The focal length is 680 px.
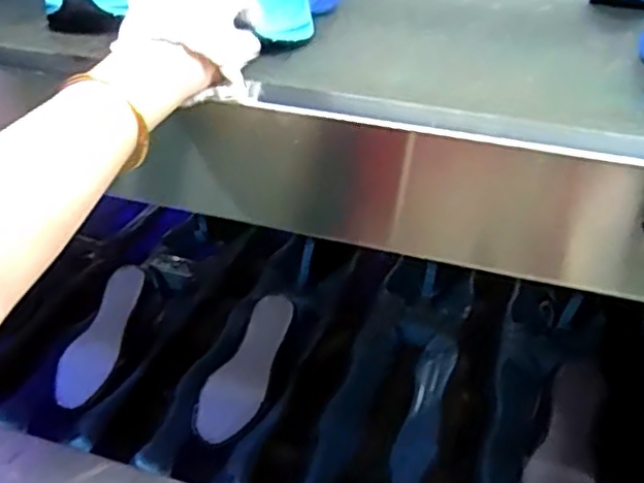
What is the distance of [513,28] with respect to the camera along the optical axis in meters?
0.69

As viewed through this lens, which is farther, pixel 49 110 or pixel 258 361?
pixel 258 361

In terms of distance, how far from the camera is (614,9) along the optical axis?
0.76 metres

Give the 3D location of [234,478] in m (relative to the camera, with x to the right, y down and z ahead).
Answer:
(-0.097, 0.264, 0.763)

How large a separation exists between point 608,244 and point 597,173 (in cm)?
9.2

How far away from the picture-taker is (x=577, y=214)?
34.89 inches

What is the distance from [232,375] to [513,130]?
0.56 metres

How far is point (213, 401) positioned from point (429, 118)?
54.2 centimetres

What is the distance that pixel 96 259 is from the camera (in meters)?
1.13

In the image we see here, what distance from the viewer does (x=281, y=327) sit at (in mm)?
908

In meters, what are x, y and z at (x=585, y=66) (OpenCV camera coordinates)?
(0.226, -0.150, 0.588)

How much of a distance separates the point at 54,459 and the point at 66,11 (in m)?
0.45

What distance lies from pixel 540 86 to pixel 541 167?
35.5 centimetres

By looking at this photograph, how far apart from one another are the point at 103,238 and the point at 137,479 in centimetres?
53.6

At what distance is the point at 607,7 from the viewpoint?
2.497 feet

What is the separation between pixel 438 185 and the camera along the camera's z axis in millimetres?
929

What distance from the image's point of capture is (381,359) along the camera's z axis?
3.183 ft

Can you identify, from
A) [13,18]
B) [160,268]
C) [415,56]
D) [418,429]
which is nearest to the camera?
[415,56]

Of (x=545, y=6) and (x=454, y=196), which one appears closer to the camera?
(x=545, y=6)

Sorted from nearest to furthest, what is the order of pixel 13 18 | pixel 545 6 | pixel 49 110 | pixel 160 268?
pixel 49 110 → pixel 13 18 → pixel 545 6 → pixel 160 268

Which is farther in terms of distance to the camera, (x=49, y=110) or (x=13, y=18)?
(x=13, y=18)

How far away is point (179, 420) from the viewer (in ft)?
2.74

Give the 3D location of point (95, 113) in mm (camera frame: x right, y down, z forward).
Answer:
(-126, -71, 380)
